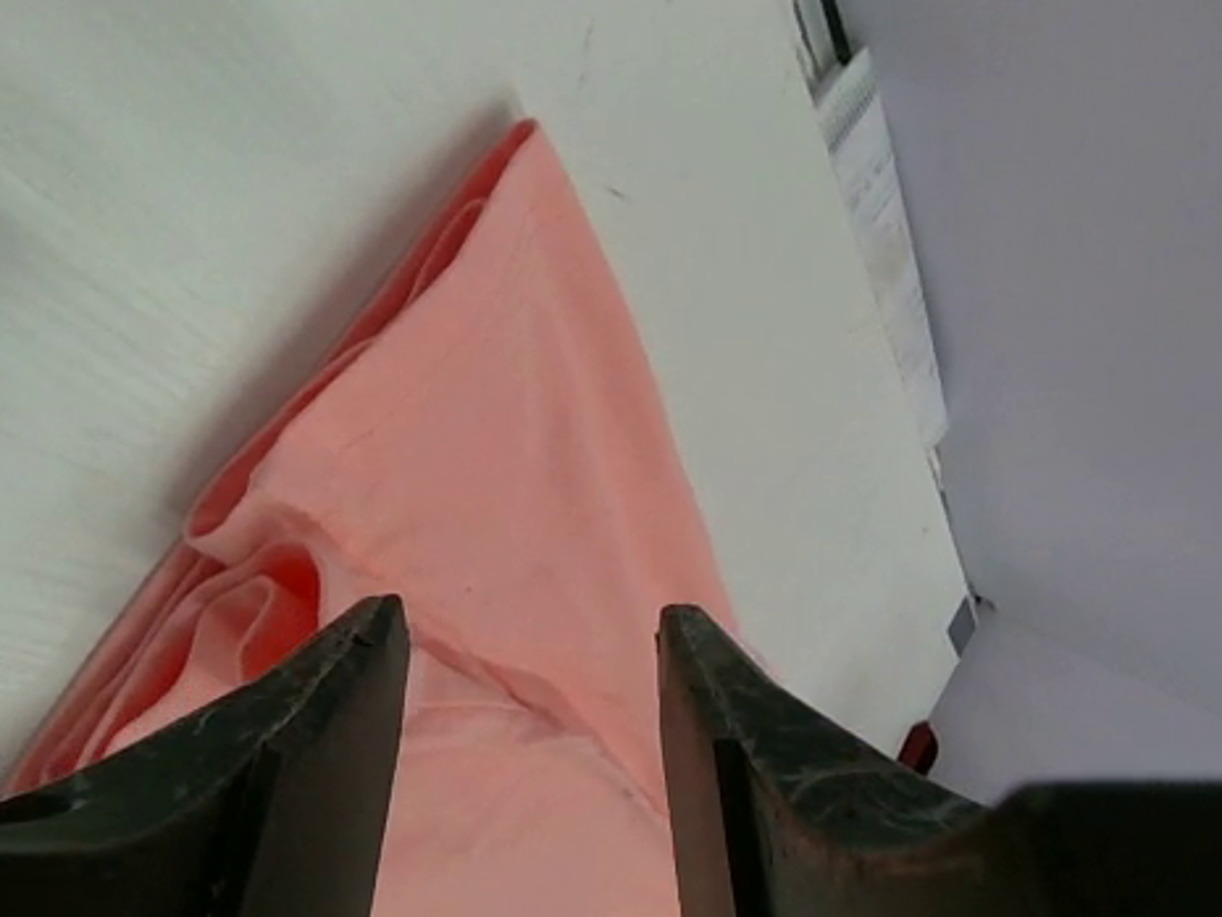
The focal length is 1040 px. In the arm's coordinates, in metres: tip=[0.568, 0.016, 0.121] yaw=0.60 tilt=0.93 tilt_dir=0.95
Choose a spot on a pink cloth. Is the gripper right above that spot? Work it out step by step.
Pink cloth: pixel (476, 463)
Spot straight below the gripper: (151, 415)
Error right in the picture ≈ 0.077 m
Error up in the picture ≈ -0.044 m
Picture right, in the arm's axes = (cos(yaw), sin(yaw)) = (cos(0.60), sin(0.60)) = (0.825, 0.565)
Picture up, in the arm's axes = (-sin(yaw), cos(yaw)) = (-0.565, 0.825)
Move = error right · picture right + error up · picture up = 0.077 · (0.825, 0.565) + (-0.044) · (-0.565, 0.825) = (0.088, 0.007) m
Goal = tip + move = (0.568, 0.016) + (0.088, 0.007) = (0.656, 0.023) m
Distance to move = √(0.088² + 0.007²) = 0.088 m
Lined up (within 0.02 m)? 0.088 ≥ 0.02, so no
